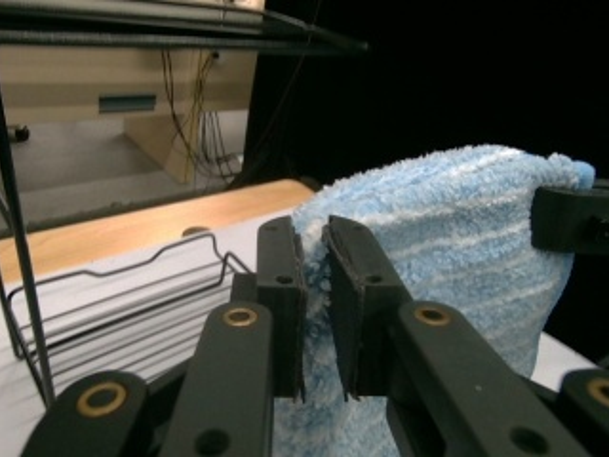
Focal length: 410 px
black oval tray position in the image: black oval tray not found
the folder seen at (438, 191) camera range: no folder visible
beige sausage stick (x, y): no beige sausage stick in this image
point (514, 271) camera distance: 0.16 metres
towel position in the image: (453, 229)
